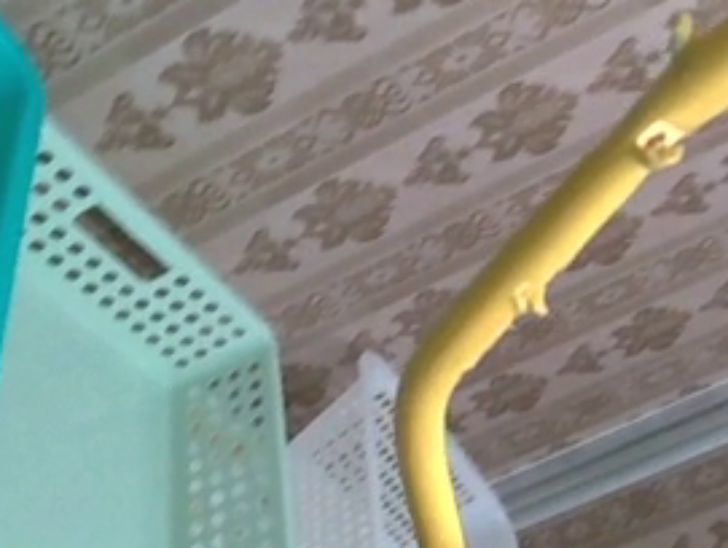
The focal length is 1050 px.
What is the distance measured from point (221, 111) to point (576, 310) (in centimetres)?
34.8

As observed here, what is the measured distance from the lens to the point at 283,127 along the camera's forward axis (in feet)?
2.131

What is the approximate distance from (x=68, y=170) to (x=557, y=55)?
29.5 centimetres

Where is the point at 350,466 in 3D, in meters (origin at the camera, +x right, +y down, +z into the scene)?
(-0.008, 0.131, 0.716)

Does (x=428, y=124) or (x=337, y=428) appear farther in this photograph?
(x=337, y=428)

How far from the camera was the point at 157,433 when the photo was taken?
67.7 centimetres

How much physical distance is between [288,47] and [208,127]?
0.075 meters

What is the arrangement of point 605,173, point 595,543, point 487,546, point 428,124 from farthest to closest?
point 595,543 → point 487,546 → point 428,124 → point 605,173

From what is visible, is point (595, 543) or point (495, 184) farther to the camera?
point (595, 543)

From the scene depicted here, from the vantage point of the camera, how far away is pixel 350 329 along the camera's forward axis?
806 mm

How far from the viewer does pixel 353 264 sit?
2.463ft

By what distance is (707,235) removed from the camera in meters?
0.788

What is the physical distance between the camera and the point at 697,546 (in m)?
0.915

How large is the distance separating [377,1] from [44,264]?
0.804 feet

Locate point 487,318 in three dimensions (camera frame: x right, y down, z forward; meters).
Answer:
(0.009, 0.003, 0.072)

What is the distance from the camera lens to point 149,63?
0.600m

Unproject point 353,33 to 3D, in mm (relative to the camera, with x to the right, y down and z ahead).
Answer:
(-5, -138, 605)

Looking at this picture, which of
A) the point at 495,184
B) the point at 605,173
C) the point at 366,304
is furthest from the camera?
the point at 366,304

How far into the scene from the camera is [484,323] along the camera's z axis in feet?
0.238

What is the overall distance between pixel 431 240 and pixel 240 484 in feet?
0.724

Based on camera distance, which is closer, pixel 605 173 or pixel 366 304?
pixel 605 173

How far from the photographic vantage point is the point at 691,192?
29.44 inches

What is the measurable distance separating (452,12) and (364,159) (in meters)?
0.119
